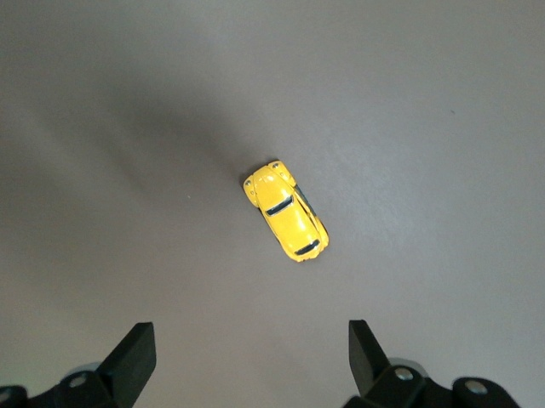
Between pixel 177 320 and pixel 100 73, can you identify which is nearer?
pixel 100 73

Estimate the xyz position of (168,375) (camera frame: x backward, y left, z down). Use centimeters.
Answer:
(-38.0, 12.4, 19.8)

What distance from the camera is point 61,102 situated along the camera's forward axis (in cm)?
31.5

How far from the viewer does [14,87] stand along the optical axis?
0.313 m

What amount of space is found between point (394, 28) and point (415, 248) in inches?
8.39

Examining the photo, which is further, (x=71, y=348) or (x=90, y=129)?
(x=71, y=348)

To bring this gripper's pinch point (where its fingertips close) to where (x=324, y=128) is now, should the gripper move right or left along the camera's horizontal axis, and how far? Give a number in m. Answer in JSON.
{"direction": "right", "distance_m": 0.059}

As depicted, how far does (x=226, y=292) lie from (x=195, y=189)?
117 millimetres

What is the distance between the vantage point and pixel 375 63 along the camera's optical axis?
0.988 ft

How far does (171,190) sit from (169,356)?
193 mm

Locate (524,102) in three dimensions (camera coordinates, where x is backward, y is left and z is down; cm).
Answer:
(-30.5, -23.4, -9.6)

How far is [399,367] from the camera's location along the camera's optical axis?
10.8 centimetres

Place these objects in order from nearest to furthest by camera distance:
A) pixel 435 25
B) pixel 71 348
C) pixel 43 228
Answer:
pixel 435 25 < pixel 43 228 < pixel 71 348

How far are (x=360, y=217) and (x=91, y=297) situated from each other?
0.996 feet

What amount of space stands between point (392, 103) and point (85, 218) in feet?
1.076

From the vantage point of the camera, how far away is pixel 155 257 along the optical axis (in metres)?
0.348

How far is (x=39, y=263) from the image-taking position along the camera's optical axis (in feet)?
1.157

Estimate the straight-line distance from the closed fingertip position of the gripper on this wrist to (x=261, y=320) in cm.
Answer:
21.0

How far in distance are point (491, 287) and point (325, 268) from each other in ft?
0.587

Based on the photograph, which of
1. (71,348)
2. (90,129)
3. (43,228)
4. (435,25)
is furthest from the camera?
(71,348)

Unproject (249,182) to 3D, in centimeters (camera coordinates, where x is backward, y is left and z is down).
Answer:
(-30.0, 2.2, -2.1)

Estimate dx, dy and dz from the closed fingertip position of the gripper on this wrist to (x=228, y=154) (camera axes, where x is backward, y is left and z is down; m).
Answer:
(-0.159, 0.034, -0.110)

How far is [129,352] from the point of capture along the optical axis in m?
0.123

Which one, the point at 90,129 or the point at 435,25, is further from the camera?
the point at 90,129

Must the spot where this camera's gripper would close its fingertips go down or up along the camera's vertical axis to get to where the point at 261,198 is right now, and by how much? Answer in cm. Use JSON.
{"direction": "up", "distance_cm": 6.6}

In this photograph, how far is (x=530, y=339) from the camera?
0.360 metres

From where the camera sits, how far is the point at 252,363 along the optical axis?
0.375 m
